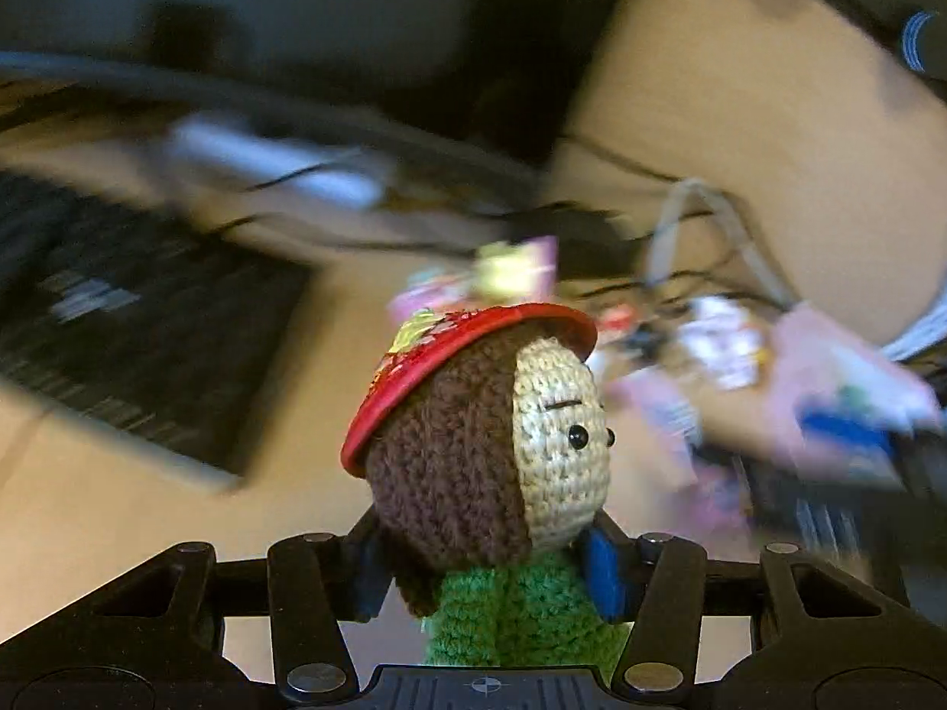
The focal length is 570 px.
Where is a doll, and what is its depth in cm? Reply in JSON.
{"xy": [480, 439], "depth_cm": 11.0}
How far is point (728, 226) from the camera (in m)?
0.45
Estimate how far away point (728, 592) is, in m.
0.09
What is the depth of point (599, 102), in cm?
39.8
